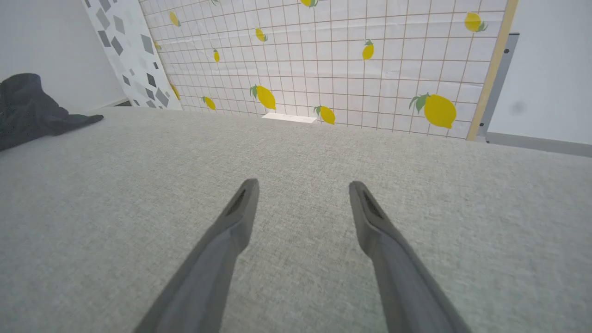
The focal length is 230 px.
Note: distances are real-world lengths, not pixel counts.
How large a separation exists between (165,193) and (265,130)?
125 mm

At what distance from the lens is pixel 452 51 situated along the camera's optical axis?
0.504 m

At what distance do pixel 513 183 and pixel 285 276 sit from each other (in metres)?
0.160

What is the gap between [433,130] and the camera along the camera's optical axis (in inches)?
24.17

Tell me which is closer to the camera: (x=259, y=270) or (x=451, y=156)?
(x=259, y=270)

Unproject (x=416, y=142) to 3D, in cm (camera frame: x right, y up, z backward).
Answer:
(11.0, 2.1, -20.6)

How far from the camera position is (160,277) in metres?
0.111

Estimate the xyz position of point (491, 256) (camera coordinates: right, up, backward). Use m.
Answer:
(0.094, -0.043, -0.105)

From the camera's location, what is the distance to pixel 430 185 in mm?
152

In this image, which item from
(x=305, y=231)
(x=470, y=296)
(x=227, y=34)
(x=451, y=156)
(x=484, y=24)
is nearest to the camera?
(x=470, y=296)

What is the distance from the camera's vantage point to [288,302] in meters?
0.096

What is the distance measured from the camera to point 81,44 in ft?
4.508

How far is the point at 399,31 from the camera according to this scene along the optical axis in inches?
21.00

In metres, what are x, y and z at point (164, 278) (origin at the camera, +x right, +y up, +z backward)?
(-0.064, -0.055, -0.111)

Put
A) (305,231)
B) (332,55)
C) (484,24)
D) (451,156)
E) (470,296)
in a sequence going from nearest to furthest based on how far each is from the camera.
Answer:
(470,296), (305,231), (451,156), (484,24), (332,55)

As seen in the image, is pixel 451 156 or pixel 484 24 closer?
pixel 451 156

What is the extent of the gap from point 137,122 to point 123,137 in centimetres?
5.5

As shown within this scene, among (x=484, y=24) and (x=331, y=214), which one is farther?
(x=484, y=24)

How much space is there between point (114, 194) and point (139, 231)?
2.43 inches

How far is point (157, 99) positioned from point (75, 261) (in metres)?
1.299

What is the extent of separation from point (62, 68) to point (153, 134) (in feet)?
5.684

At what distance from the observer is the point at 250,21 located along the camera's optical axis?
0.709 m

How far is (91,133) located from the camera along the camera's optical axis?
0.312 meters
